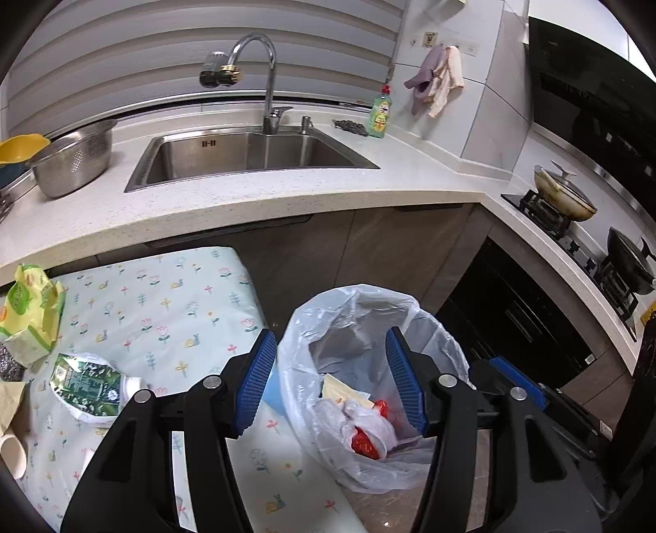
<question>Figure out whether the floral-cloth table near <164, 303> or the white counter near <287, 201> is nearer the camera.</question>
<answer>the floral-cloth table</answer>
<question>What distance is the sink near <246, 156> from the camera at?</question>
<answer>76.2 cm</answer>
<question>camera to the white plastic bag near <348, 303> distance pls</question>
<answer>29.4 cm</answer>
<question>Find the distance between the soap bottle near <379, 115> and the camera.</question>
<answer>82.4 cm</answer>
